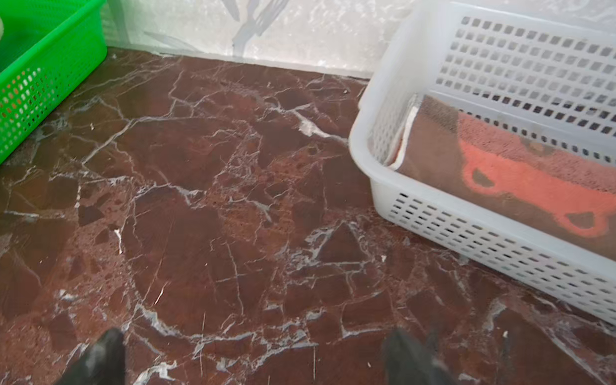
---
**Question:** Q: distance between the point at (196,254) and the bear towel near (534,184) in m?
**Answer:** 0.335 meters

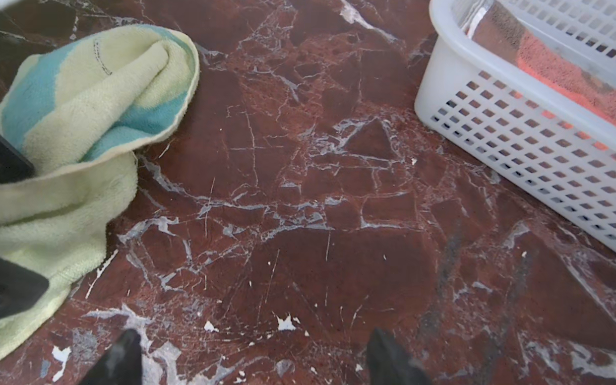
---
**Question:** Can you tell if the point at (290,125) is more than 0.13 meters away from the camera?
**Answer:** yes

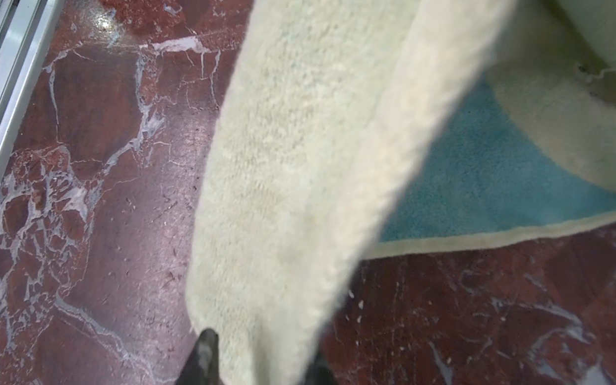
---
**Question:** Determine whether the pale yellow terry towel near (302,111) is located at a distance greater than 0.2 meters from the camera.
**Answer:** no

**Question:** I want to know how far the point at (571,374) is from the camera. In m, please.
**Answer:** 0.167 meters

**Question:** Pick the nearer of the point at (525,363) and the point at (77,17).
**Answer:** the point at (525,363)

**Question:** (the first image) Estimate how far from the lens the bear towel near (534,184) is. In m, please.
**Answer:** 0.369 meters

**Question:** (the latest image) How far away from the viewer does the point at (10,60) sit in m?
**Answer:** 0.223 meters

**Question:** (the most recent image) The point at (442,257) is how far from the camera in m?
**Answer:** 0.178 meters

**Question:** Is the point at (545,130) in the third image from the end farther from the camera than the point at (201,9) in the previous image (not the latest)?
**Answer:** yes

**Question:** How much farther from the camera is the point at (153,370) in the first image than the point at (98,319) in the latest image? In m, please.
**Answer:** 0.090 meters

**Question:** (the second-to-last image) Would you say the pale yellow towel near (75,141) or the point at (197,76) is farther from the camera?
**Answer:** the point at (197,76)

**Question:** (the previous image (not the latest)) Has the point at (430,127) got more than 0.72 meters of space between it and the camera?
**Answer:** no

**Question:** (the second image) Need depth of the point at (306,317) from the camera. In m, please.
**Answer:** 0.238 meters

